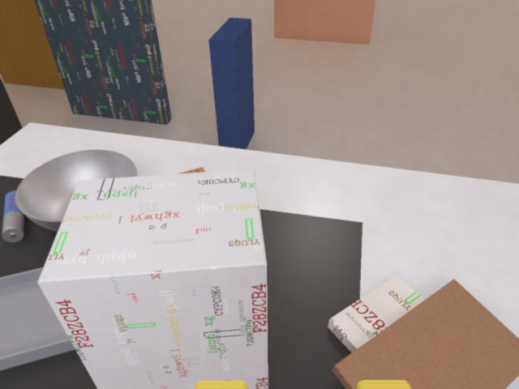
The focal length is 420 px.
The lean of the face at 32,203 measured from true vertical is 27 degrees.
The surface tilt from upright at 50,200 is 43 degrees.
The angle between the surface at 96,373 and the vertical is 0 degrees.
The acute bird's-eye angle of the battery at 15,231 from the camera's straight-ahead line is 22 degrees.
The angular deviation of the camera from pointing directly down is 50 degrees.
